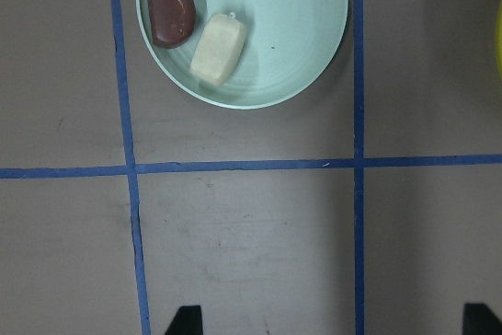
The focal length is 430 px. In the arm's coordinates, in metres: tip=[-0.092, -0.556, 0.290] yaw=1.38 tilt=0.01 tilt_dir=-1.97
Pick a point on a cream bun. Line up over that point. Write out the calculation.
Cream bun: pixel (220, 48)
Where the gripper would land: (314, 185)
Offset right in the image ≈ -0.085 m
Offset up in the image ≈ 0.137 m
Image right, in the arm's axes = (cos(yaw), sin(yaw)) = (cos(1.38), sin(1.38)) = (0.190, 0.982)
Image up, in the arm's axes = (-sin(yaw), cos(yaw)) = (-0.982, 0.190)
Move = offset right × image right + offset up × image up = -0.085 × (0.190, 0.982) + 0.137 × (-0.982, 0.190) = (-0.151, -0.057) m
Target = tip + move = (-0.092, -0.556) + (-0.151, -0.057) = (-0.243, -0.613) m
Distance to move = √((-0.151)² + (-0.057)²) = 0.161 m
Lined up to begin with (within 0.02 m)? 0.161 ≥ 0.02, so no
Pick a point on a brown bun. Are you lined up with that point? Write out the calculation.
Brown bun: pixel (170, 9)
Where the gripper would land: (314, 185)
Offset right in the image ≈ -0.127 m
Offset up in the image ≈ 0.172 m
Image right, in the arm's axes = (cos(yaw), sin(yaw)) = (cos(1.38), sin(1.38)) = (0.190, 0.982)
Image up, in the arm's axes = (-sin(yaw), cos(yaw)) = (-0.982, 0.190)
Move = offset right × image right + offset up × image up = -0.127 × (0.190, 0.982) + 0.172 × (-0.982, 0.190) = (-0.193, -0.092) m
Target = tip + move = (-0.092, -0.556) + (-0.193, -0.092) = (-0.285, -0.648) m
Distance to move = √((-0.193)² + (-0.092)²) = 0.214 m
Lined up (within 0.02 m)? 0.214 ≥ 0.02, so no
